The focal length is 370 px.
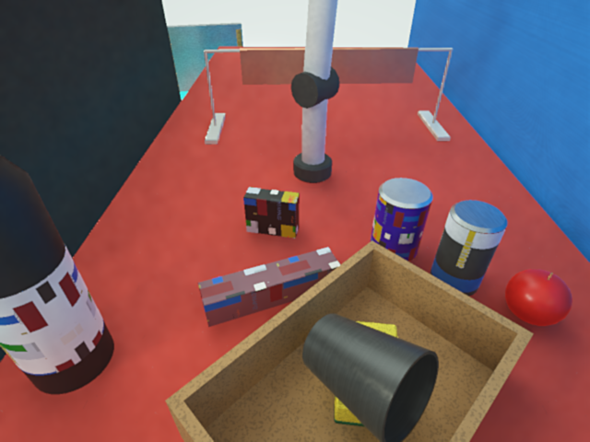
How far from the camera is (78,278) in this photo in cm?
37.4

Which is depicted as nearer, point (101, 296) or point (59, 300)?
point (59, 300)

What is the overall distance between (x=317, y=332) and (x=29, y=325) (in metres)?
0.26

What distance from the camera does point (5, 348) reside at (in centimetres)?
35.4

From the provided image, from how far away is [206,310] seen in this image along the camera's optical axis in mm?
450

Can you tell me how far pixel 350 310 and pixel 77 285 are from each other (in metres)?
0.32

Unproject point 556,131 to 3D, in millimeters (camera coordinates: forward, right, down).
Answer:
(668, 470, -162)

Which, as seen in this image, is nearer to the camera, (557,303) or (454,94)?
(557,303)

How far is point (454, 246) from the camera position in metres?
0.46

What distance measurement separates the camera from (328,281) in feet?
1.42

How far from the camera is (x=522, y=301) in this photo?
450 millimetres

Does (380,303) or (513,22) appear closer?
(380,303)

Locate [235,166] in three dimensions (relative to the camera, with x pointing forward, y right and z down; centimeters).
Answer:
(78.9, -12.6, -11.7)

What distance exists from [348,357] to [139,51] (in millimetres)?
1338

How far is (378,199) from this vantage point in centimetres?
52.6

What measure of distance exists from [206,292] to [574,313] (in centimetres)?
48.0

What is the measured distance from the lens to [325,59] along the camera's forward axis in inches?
23.82

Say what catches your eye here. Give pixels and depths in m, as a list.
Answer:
- can (468,245): 0.450 m
- cup (372,374): 0.302 m
- box (272,212): 0.581 m
